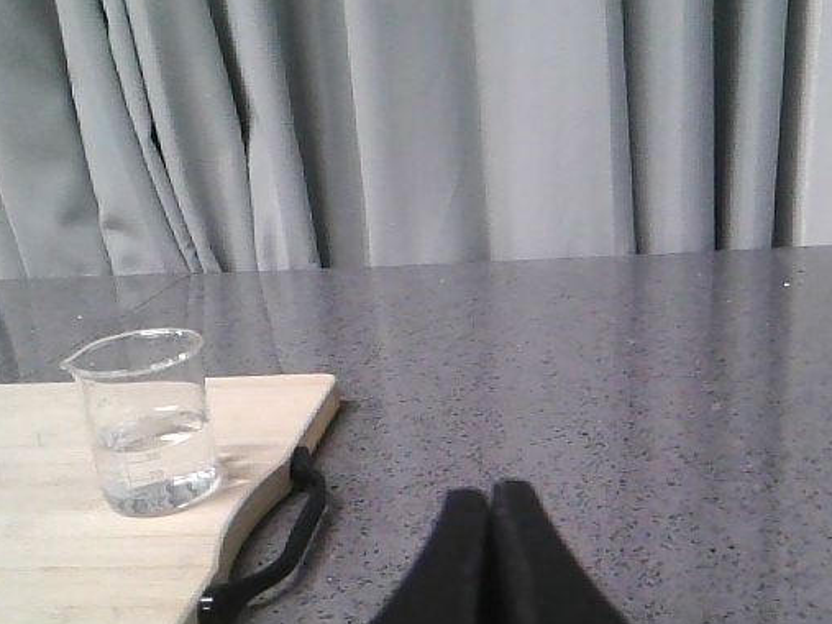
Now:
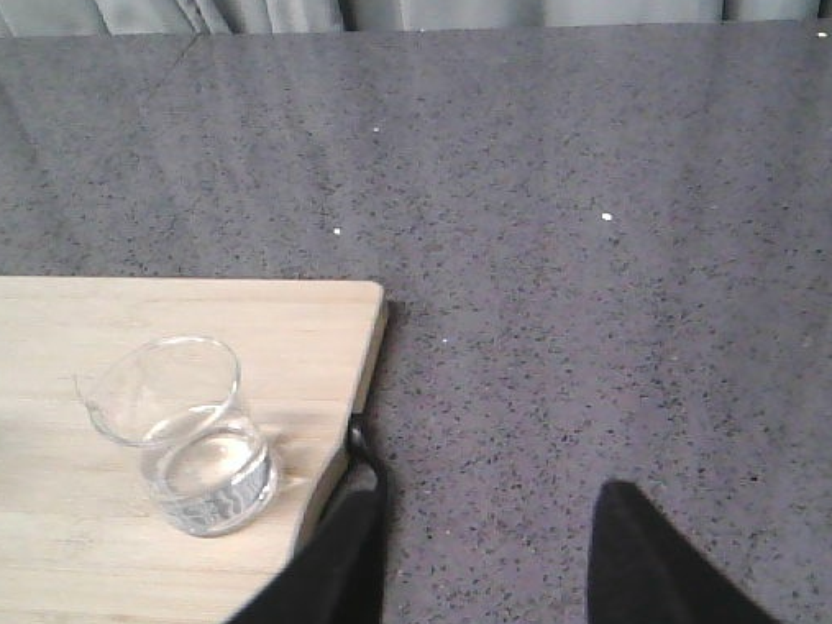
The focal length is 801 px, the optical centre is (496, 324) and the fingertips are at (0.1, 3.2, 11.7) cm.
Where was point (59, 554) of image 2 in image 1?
out of view
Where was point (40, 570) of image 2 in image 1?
out of view
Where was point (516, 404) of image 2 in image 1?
[453, 451]
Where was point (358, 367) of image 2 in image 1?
[307, 418]
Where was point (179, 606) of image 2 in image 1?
[110, 559]
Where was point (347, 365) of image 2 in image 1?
[296, 417]
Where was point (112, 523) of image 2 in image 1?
[55, 513]
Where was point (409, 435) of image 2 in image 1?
[351, 474]
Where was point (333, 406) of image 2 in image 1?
[281, 439]
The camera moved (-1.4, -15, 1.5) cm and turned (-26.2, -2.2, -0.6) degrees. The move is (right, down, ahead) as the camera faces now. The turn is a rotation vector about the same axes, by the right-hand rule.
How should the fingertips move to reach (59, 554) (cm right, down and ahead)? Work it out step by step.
Match in image 1: out of view, so can't triangulate
Estimated depth: about 29.6 cm
Right of the camera: about -15.9 cm
Down from the camera: about 8.4 cm
Offset = (right, down, depth) - fingertips = (-15.9, 8.4, 29.6) - (0.1, 3.2, 11.7) = (-16.0, 5.2, 17.9) cm
Between the fingers? no
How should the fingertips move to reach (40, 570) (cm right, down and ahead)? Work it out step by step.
Match in image 1: out of view, so can't triangulate
Estimated depth: about 29.2 cm
Right of the camera: about -16.4 cm
Down from the camera: about 8.9 cm
Offset = (right, down, depth) - fingertips = (-16.4, 8.9, 29.2) - (0.1, 3.2, 11.7) = (-16.5, 5.7, 17.5) cm
Between the fingers? no
